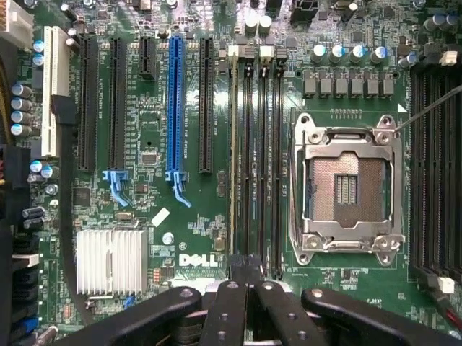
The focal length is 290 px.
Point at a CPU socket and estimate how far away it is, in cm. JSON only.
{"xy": [345, 169], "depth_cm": 19.1}
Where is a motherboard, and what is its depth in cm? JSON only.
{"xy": [201, 135], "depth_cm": 19.0}
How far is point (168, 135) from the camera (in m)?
0.188
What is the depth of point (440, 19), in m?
0.186
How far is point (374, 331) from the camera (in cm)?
8.3
